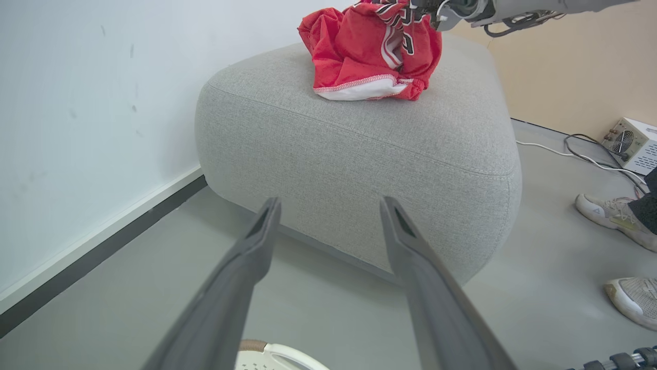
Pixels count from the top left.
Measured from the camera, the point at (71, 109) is 13.9 inches away.
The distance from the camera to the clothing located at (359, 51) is 13.6 inches.
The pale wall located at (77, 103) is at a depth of 14.0 inches.
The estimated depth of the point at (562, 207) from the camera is 31.1 inches.
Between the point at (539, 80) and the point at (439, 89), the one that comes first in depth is the point at (439, 89).
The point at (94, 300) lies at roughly 16.5 inches from the camera.
